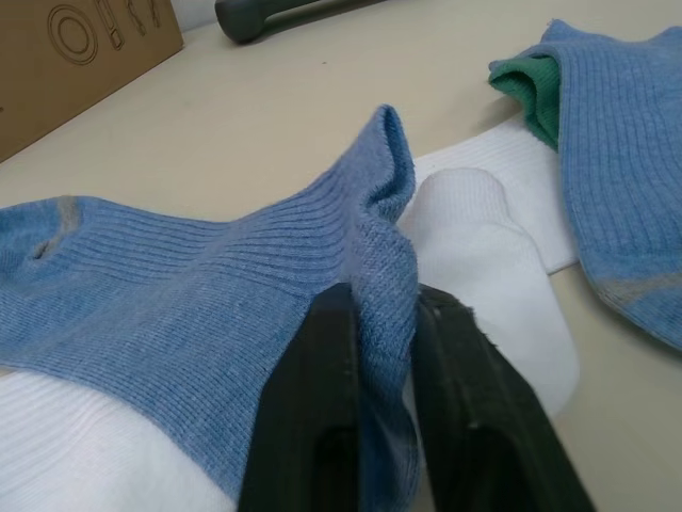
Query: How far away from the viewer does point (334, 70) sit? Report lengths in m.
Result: 0.303 meters
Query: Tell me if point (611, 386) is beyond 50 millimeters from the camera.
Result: yes
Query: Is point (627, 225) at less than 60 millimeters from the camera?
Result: no
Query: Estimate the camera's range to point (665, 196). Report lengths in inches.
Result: 5.0 inches
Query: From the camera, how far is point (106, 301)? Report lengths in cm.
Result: 15.2 centimeters
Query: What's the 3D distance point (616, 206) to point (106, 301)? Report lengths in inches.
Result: 6.8 inches
